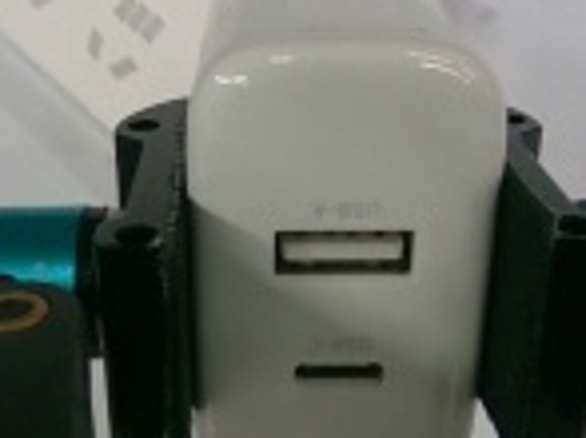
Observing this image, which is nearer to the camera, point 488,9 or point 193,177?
point 193,177

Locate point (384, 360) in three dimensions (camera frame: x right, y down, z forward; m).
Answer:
(0.010, 0.015, 0.097)

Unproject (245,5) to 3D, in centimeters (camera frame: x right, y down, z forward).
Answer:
(-0.6, -2.5, 9.9)

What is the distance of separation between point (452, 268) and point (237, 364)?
26mm

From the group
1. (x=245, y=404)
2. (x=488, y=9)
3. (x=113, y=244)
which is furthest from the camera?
(x=488, y=9)

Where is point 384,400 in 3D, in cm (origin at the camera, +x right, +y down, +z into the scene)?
(1.0, 2.0, 9.9)

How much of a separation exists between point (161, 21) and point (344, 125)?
171 millimetres

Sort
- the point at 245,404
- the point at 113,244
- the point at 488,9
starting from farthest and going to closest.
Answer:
the point at 488,9
the point at 245,404
the point at 113,244

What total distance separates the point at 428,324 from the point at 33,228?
4.3cm

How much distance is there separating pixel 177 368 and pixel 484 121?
0.040m

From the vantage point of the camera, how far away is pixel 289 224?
0.091 metres

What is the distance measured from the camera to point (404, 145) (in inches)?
3.49

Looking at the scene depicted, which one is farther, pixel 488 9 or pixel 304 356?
pixel 488 9

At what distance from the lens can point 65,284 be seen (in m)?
0.086

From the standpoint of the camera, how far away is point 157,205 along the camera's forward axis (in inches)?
3.37

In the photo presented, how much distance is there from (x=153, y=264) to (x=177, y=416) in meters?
0.018

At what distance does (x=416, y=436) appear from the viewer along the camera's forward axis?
10.1 cm

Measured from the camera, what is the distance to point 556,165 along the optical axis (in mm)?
232

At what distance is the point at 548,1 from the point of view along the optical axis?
241 millimetres

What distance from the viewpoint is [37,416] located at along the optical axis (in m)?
0.061

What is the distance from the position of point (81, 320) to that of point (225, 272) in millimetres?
23

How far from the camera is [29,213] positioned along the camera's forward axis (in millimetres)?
90

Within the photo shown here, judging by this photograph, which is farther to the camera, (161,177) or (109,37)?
(109,37)
